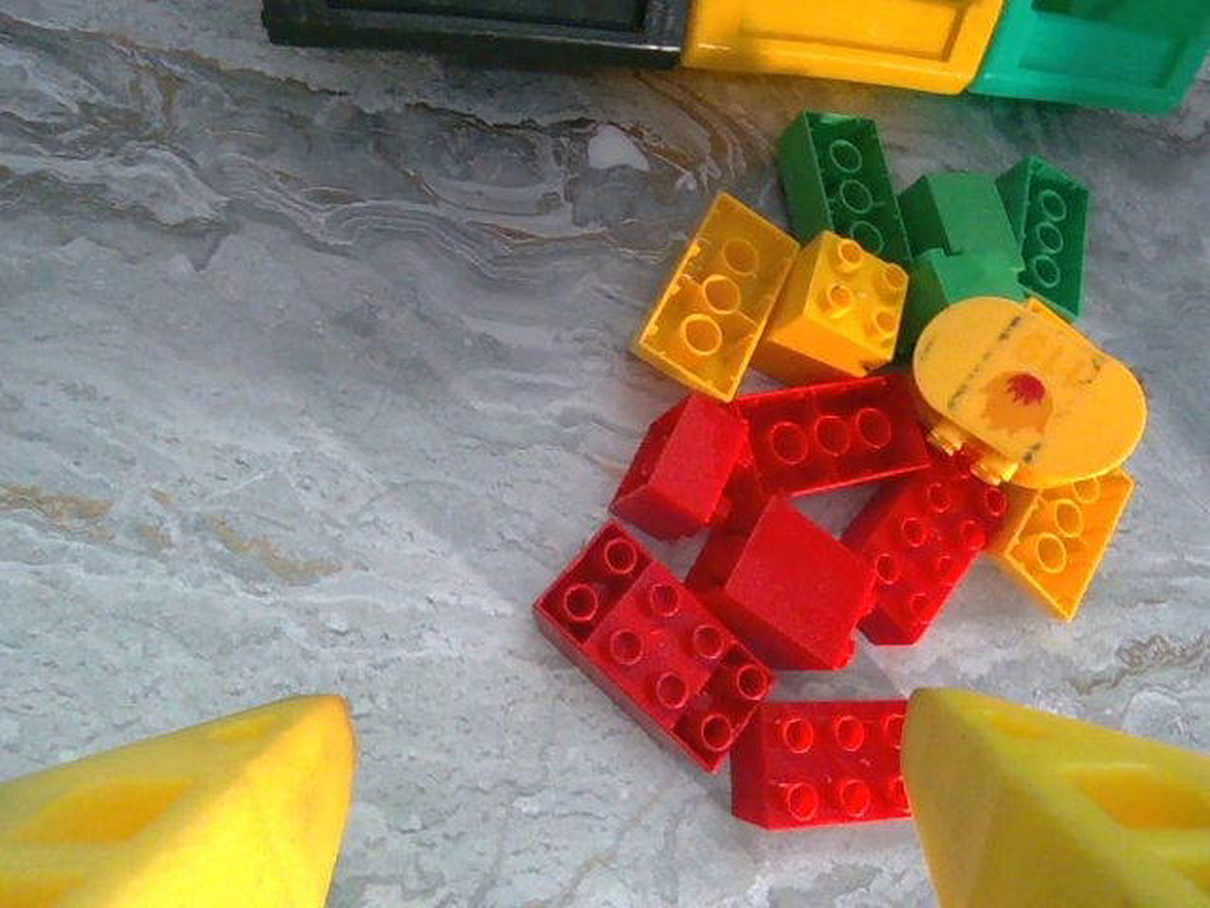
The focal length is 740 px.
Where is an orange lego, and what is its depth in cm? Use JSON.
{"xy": [700, 335], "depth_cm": 22.3}
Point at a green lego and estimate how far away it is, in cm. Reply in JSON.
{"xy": [829, 152], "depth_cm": 25.7}
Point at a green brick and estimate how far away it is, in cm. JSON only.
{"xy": [955, 216], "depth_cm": 25.3}
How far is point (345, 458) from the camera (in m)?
0.197
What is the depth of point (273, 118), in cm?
21.5
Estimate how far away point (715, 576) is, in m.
0.199
